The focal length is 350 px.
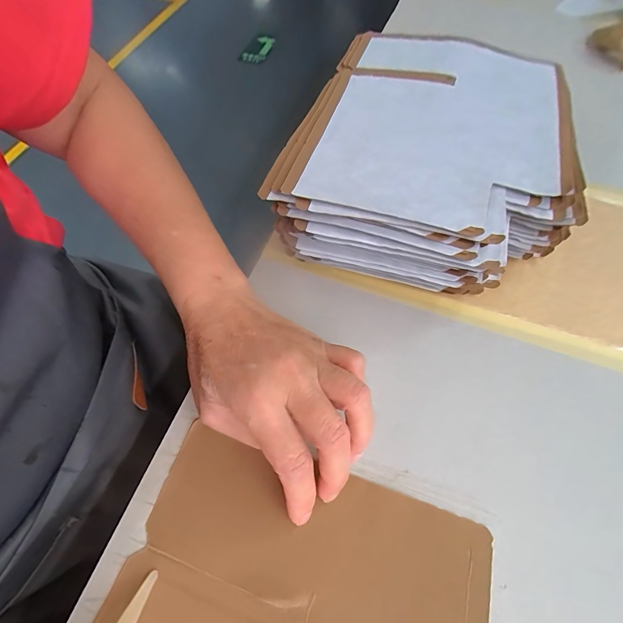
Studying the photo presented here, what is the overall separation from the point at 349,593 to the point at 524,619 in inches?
3.67

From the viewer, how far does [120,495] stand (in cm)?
29.7

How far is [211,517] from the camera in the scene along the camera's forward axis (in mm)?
214

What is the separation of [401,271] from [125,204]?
0.204 meters

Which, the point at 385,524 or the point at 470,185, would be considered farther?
the point at 470,185

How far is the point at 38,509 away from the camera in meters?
0.245

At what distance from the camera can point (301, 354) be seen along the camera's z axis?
20.9 centimetres

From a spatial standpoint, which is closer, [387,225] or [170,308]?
[387,225]

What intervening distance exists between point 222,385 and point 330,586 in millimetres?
126

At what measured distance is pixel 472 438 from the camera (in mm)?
230

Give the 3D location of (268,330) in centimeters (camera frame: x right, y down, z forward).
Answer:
(-2.6, 1.2, 22.0)

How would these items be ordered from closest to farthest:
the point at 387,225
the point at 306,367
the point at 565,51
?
the point at 306,367 < the point at 387,225 < the point at 565,51

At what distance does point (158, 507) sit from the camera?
0.216 meters

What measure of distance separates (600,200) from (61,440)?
0.488m

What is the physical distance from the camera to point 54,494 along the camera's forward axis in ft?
0.822

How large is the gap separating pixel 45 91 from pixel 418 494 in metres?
0.339

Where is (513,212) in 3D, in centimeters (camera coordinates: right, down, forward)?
(14.5, -7.1, 25.5)

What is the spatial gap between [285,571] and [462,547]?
10.2 centimetres

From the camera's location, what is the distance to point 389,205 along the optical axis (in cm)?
24.4

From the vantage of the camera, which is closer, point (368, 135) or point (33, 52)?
point (33, 52)

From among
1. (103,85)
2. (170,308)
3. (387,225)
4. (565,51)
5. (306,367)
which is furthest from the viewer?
(565,51)

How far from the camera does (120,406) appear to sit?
0.295 m

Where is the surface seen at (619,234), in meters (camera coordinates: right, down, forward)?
(0.261, -0.066, 0.300)
